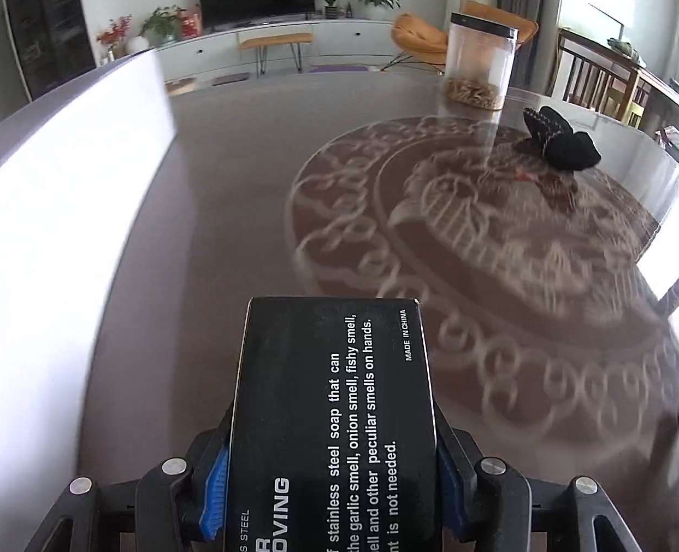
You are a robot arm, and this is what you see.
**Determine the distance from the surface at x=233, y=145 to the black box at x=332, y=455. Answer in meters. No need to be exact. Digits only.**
0.29

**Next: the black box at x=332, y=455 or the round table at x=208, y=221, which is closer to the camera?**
black box

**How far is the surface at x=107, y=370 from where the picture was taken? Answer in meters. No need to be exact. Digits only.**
0.14

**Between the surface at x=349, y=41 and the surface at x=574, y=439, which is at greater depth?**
surface at x=349, y=41

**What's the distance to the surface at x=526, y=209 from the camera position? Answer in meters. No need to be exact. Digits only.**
0.23

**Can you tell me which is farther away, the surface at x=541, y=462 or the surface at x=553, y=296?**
surface at x=553, y=296

